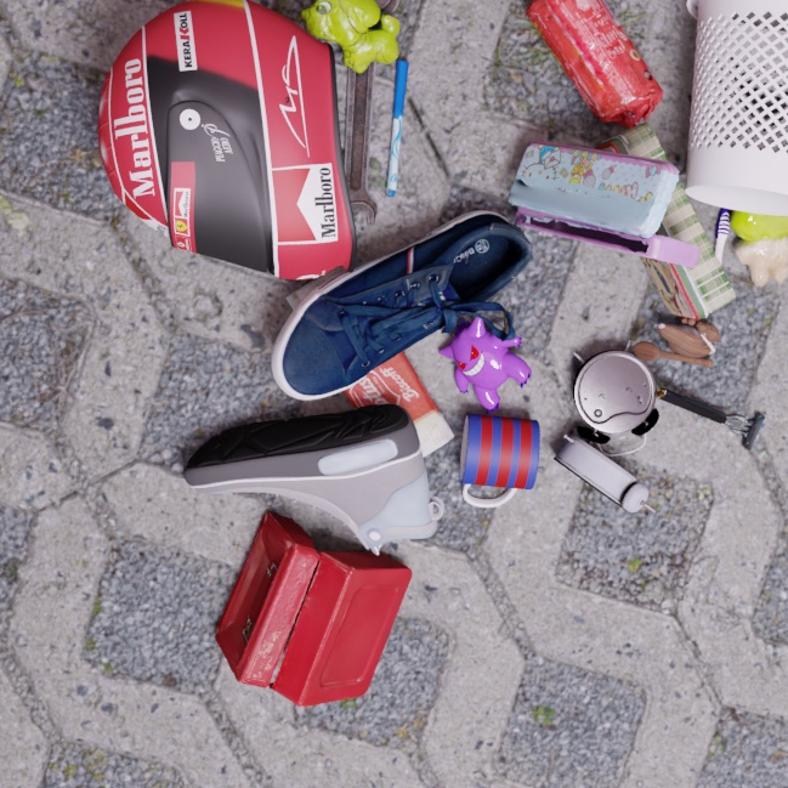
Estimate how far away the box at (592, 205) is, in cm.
109.7
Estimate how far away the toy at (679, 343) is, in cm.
119.2
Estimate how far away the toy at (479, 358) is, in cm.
118.3
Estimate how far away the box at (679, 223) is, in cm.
115.6
